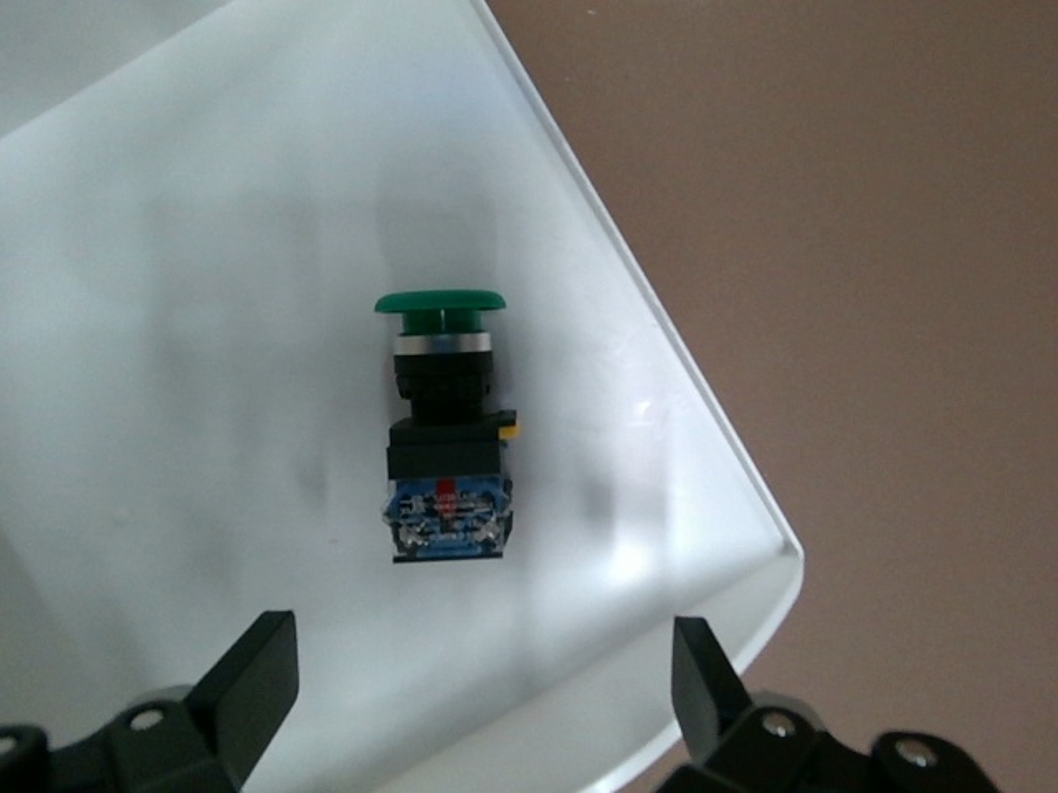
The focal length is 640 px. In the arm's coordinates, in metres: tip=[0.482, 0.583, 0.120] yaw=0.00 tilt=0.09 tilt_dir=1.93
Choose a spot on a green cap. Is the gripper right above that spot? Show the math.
Green cap: at (432, 313)
Spot straight below the gripper: (504, 573)
Offset right in the picture ≈ -0.018 m
Offset up in the picture ≈ 0.084 m
Picture right, in the arm's axes = (cos(yaw), sin(yaw)) = (cos(0.00), sin(0.00)) = (1.000, 0.000)
Picture up, in the arm's axes = (-sin(yaw), cos(yaw)) = (0.000, 1.000)
Move = offset right × picture right + offset up × picture up = -0.018 × (1.000, 0.000) + 0.084 × (0.000, 1.000) = (-0.018, 0.084) m
New position = tip + move = (0.482, 0.583) + (-0.018, 0.084) = (0.464, 0.667) m
Length of the move = √((-0.018)² + 0.084²) = 0.086 m
Lined up (within 0.02 m)? 0.086 ≥ 0.02, so no
